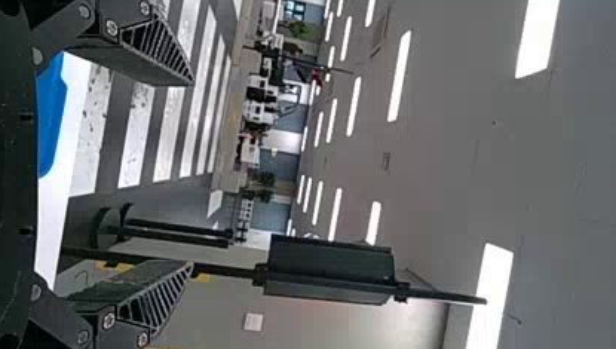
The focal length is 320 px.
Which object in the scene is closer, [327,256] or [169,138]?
[327,256]

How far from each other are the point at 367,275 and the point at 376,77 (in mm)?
4396

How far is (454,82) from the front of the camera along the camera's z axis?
3.012 metres

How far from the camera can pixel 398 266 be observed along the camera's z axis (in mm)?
3550

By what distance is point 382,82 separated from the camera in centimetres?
512.6

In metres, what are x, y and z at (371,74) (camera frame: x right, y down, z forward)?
(1.144, -1.789, 5.755)

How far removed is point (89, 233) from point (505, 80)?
3075 millimetres

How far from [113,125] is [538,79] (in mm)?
2797

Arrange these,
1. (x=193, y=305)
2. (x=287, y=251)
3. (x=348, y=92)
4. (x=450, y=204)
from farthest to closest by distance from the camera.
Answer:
(x=348, y=92) > (x=450, y=204) > (x=193, y=305) > (x=287, y=251)

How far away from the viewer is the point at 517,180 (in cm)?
208.6

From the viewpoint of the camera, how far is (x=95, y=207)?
6.799 ft

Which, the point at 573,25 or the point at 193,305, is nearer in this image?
the point at 573,25

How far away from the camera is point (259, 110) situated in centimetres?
861.5

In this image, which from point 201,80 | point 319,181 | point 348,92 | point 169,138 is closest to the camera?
point 169,138

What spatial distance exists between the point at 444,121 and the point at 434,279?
1.485 metres

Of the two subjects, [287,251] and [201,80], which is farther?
[201,80]

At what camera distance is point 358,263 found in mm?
1764

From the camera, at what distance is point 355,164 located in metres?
5.919

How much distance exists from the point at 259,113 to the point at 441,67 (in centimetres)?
597.5

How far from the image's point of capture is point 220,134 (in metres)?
6.331

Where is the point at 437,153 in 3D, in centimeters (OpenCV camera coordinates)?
(125.9, -20.3, 312.7)

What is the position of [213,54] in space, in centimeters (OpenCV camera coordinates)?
(-137.2, -173.9, 461.5)

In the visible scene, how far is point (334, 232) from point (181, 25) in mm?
4696
